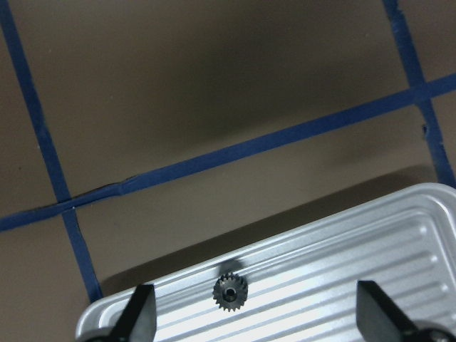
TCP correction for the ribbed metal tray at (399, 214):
right: 9.1 centimetres, up: 2.9 centimetres
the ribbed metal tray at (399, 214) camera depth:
20.1 centimetres
